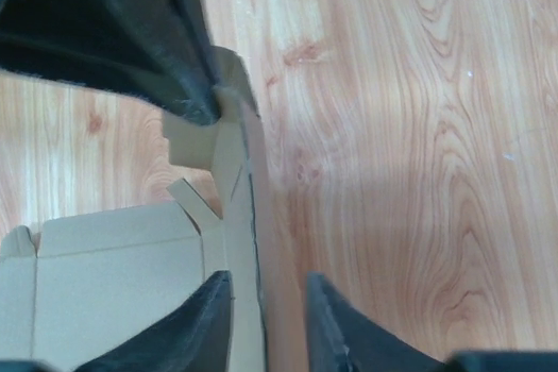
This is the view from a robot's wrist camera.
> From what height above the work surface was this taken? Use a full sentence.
The lens's height over the work surface is 0.312 m.
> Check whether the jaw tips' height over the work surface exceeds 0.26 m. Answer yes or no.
No.
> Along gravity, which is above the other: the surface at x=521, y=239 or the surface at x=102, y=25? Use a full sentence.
Of the surface at x=521, y=239 and the surface at x=102, y=25, the surface at x=102, y=25 is higher.
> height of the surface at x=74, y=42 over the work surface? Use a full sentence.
Measured up from the work surface, the surface at x=74, y=42 is at 0.201 m.
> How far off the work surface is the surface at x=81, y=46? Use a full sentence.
The surface at x=81, y=46 is 0.199 m above the work surface.
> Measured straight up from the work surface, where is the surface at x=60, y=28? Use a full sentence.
The surface at x=60, y=28 is 0.206 m above the work surface.
